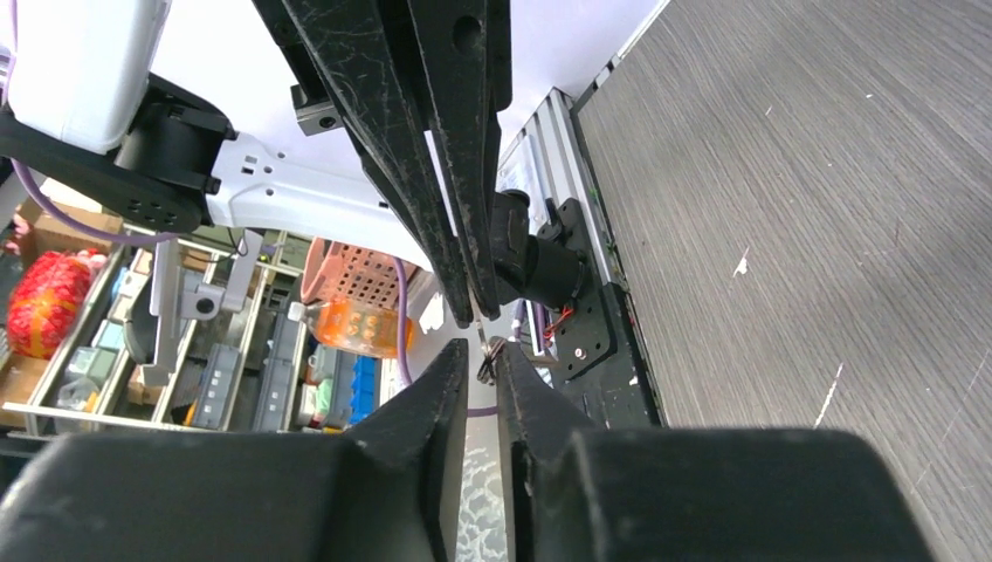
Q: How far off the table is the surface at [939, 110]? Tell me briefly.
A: Its height is 0.0 cm.
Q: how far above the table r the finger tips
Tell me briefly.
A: The tips are 23.8 cm up.
